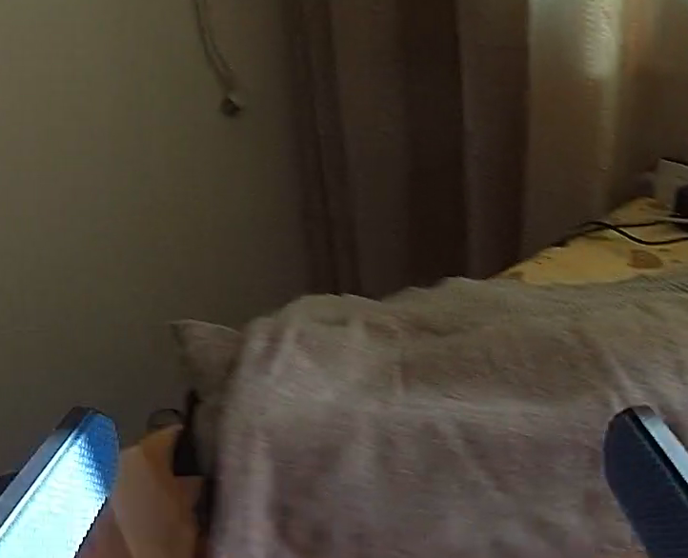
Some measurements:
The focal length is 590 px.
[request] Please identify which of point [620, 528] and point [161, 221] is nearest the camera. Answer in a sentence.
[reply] Point [620, 528] is nearer.
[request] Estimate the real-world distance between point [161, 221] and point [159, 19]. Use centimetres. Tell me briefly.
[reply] Approximately 32.6 centimetres.
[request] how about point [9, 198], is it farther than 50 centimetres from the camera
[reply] yes
